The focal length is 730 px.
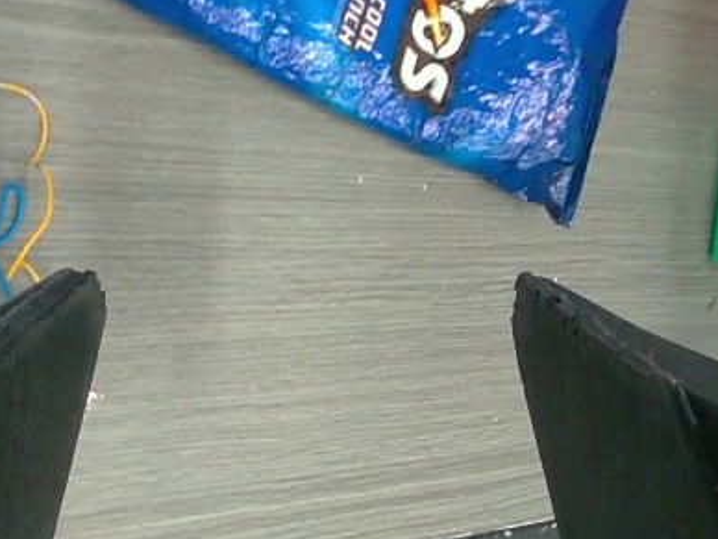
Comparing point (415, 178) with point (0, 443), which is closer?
point (0, 443)

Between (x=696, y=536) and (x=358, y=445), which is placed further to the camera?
(x=358, y=445)

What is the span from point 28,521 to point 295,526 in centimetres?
22.9

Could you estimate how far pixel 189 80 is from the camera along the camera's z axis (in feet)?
0.937

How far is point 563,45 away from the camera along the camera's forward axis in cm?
32.7

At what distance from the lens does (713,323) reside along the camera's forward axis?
44.9cm

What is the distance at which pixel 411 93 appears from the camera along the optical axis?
1.012 feet

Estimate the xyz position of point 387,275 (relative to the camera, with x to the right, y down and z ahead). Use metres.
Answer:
(0.013, 0.002, 0.339)

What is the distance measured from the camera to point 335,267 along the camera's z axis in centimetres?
32.6

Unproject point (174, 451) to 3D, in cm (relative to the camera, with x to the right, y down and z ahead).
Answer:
(-7.5, 7.4, 30.0)

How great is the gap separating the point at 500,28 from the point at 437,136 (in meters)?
0.055

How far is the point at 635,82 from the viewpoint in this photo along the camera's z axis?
1.315 ft

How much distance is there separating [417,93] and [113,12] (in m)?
0.129

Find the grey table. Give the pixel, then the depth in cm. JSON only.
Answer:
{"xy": [285, 239], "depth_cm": 31.3}

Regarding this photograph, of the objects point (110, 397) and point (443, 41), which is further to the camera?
point (443, 41)

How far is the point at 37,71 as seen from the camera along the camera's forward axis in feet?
0.847

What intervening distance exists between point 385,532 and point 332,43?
0.225 m

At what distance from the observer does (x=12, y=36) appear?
253 mm
